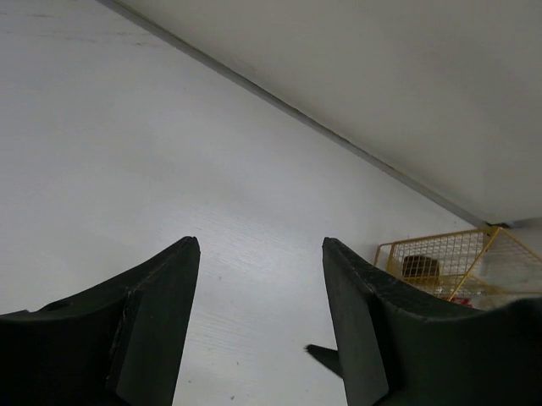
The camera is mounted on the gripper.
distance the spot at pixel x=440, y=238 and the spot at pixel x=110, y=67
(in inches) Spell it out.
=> Twenty-three inches.
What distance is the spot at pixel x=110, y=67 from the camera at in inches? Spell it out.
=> Twenty inches.
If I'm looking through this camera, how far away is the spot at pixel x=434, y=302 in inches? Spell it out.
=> Three inches.
